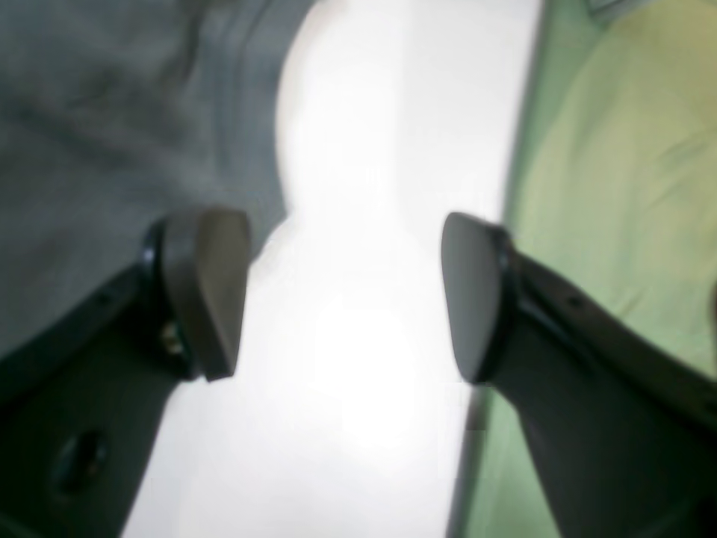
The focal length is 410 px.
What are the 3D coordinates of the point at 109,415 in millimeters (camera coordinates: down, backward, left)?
(25, -69, 43)

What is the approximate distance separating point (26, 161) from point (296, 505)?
188mm

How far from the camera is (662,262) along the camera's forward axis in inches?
15.00

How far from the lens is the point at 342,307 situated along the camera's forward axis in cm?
21.3

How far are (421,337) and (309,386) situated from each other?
0.241 ft

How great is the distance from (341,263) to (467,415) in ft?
0.427

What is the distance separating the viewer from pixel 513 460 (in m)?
0.273

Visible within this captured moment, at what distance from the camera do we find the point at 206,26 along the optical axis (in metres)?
0.181

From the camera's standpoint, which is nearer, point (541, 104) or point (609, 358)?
point (609, 358)

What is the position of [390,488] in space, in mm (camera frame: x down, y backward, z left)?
(122, -227, -17)

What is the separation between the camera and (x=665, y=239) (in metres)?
0.386

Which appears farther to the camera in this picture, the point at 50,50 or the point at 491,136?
the point at 491,136

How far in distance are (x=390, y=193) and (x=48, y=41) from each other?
16.3cm

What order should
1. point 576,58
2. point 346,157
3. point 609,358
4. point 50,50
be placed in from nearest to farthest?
point 609,358, point 50,50, point 346,157, point 576,58

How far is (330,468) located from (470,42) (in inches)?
10.49

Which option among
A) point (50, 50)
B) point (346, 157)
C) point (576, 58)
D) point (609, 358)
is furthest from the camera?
point (576, 58)

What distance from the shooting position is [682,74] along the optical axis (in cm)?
40.7

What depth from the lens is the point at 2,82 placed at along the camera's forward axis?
143 millimetres

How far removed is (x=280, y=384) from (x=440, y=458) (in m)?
0.116

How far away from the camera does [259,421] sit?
189mm

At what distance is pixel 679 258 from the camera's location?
1.314 feet

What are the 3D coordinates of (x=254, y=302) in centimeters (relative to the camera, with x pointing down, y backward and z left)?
(1.6, -18.8, 4.9)
